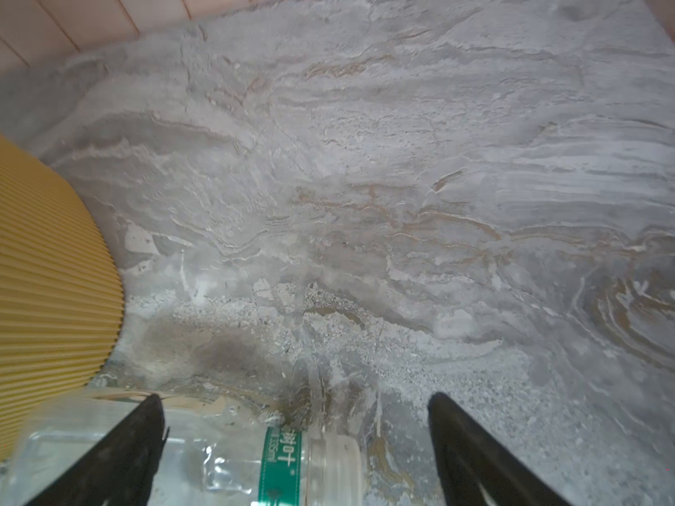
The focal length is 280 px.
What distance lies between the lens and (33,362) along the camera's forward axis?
0.430ft

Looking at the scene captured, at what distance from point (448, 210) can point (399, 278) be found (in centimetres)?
5.8

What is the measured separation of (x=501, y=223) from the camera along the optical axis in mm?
206

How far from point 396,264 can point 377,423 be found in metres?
0.092

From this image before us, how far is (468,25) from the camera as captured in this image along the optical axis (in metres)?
0.256

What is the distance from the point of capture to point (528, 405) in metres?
0.177

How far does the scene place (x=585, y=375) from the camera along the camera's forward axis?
7.12 inches

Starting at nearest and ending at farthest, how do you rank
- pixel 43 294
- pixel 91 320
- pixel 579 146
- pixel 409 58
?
1. pixel 43 294
2. pixel 91 320
3. pixel 579 146
4. pixel 409 58

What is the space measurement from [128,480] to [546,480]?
199 millimetres

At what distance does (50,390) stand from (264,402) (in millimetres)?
131

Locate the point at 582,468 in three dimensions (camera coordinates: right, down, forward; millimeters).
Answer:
(126, 105, 169)

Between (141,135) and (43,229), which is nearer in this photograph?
(43,229)

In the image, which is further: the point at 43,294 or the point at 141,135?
the point at 141,135

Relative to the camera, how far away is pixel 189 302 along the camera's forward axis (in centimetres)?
19.5

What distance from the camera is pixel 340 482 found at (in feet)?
0.529

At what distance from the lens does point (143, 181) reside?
0.224m

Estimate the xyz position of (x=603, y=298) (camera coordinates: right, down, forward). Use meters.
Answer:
(0.156, 0.025, 0.192)

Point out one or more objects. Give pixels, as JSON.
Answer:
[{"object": "clear bottle", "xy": [216, 456]}]
